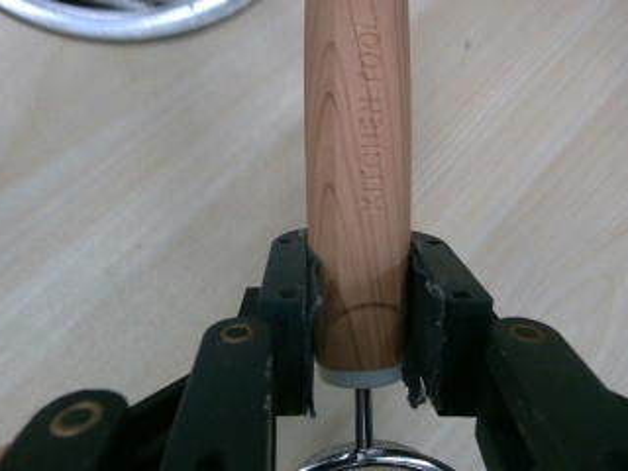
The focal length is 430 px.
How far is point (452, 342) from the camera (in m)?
0.077
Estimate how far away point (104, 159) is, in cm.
14.7
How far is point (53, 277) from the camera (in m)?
0.139
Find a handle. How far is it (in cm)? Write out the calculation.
Location: (358, 83)
Endpoints: (309, 193), (409, 193)
Span in pixels = 409 − 309 = 100 px
Physical span ≈ 2.2 cm
Depth = focal length × physical span ÷ span in pixels = 430 × 2.2 ÷ 100 = 9.5 cm
